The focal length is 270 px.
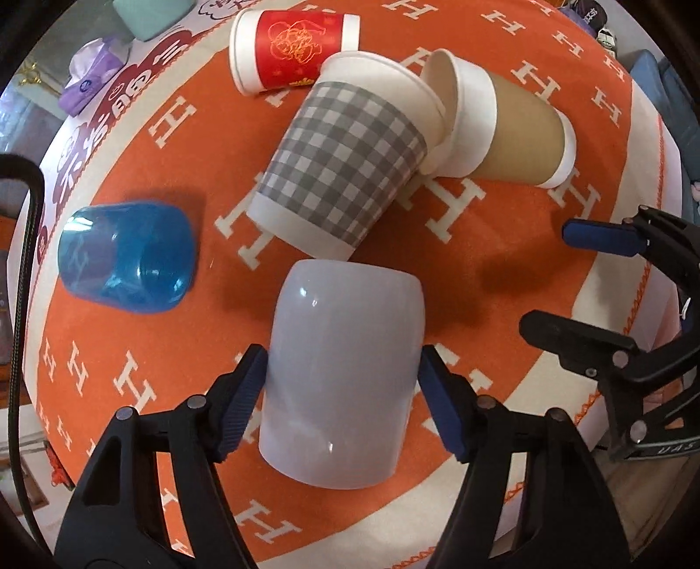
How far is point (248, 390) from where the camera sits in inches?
3.63

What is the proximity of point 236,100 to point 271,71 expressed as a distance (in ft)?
0.20

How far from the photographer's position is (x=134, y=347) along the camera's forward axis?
0.16m

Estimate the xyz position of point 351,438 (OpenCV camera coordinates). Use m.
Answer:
(0.003, 0.061, 0.087)

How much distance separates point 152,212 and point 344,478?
6.35 inches

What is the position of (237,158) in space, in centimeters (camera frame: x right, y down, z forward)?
(-7.4, -8.1, 16.5)

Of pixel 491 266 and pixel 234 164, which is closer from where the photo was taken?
pixel 491 266

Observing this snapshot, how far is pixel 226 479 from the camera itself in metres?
0.14

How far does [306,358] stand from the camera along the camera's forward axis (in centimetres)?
9.3

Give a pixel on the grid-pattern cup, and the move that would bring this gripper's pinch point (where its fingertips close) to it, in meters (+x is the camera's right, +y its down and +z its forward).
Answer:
(346, 169), offset (0.001, -0.075, -0.035)

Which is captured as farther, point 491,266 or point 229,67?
point 229,67

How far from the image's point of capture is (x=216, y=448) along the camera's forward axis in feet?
0.20

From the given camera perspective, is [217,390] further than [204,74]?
No

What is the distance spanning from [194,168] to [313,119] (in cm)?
12.4

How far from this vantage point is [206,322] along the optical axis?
0.15m

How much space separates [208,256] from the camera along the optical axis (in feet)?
0.52

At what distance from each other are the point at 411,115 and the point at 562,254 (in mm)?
138

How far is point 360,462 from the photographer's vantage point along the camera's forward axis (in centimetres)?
8.6
